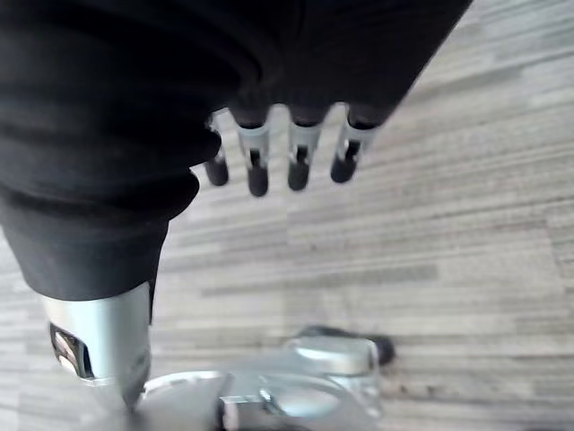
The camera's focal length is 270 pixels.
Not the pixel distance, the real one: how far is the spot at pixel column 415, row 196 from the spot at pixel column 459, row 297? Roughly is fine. 19 cm.
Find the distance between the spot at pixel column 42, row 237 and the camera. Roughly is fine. 5 cm.
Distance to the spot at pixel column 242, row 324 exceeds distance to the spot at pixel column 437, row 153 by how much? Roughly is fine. 9 cm.
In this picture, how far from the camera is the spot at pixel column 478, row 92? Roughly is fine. 50 cm.
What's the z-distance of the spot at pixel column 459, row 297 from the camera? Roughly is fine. 45 cm.
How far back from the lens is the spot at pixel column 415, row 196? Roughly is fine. 51 cm.
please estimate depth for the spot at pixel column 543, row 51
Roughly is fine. 47 cm.
